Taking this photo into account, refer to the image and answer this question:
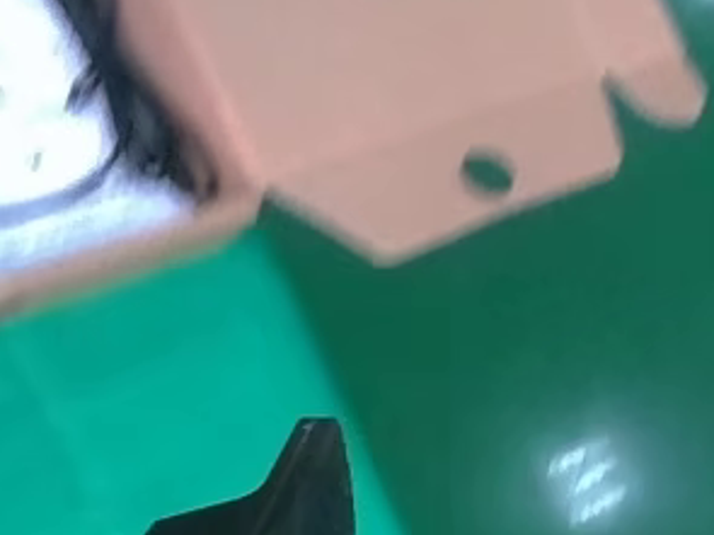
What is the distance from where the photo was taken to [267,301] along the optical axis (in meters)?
0.45

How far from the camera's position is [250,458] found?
0.43 metres

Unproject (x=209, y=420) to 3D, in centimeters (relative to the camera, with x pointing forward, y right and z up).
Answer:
(42.6, -5.5, -6.0)

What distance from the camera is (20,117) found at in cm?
43.0

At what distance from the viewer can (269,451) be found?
43.2 centimetres

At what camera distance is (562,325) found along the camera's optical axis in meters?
0.52

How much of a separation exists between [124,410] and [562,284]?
0.22 m

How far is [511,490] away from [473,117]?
16.8 centimetres

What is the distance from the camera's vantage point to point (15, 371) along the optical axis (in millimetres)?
404

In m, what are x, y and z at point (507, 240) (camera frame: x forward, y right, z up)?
(0.518, 0.074, 0.013)

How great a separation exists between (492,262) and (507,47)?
99 mm

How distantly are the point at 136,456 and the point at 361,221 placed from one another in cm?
12.6

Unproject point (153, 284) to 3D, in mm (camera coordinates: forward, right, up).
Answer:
(435, -75, -8)

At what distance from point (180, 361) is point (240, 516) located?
1.011ft

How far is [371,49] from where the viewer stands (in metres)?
0.46

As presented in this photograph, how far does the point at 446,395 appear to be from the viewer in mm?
475

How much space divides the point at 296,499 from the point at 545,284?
40.2 cm

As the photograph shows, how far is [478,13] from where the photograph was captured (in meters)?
0.49
